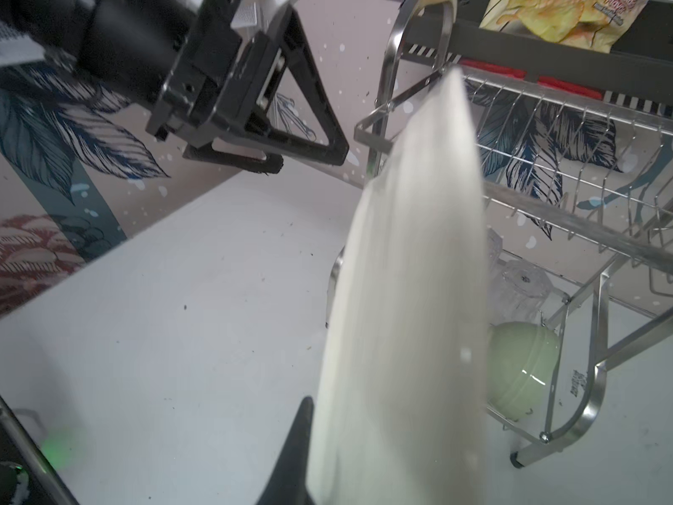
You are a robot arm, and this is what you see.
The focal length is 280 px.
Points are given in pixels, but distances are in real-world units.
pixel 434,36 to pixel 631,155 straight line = 392 mm
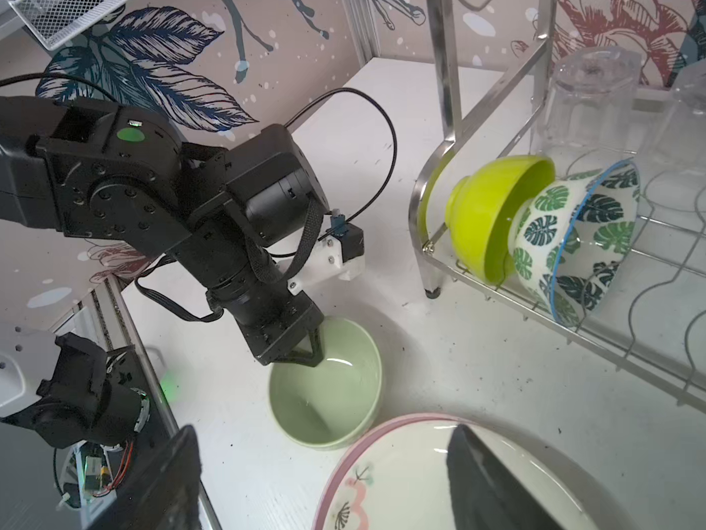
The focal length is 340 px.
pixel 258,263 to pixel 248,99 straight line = 535 mm
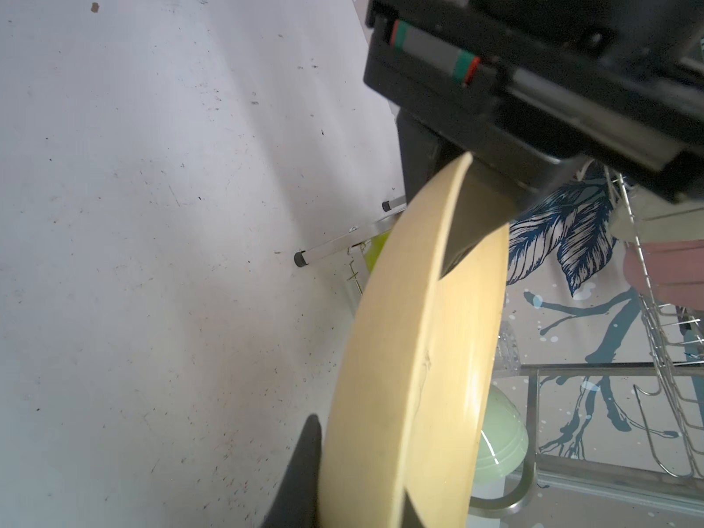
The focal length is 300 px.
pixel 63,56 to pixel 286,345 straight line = 268 mm
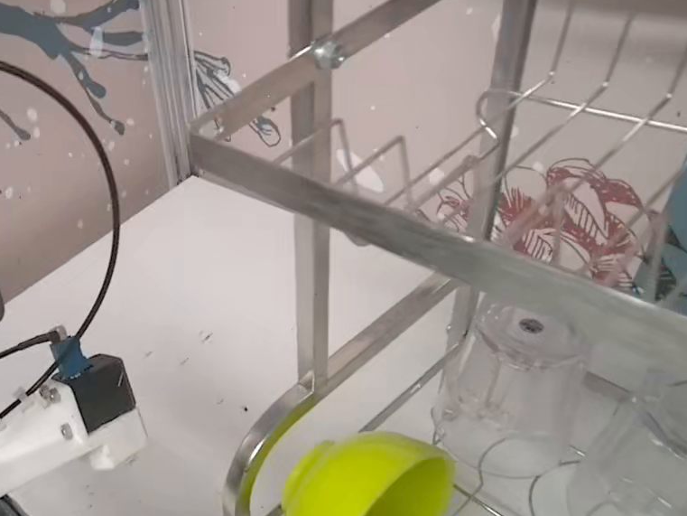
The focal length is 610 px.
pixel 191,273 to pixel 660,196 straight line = 421 mm
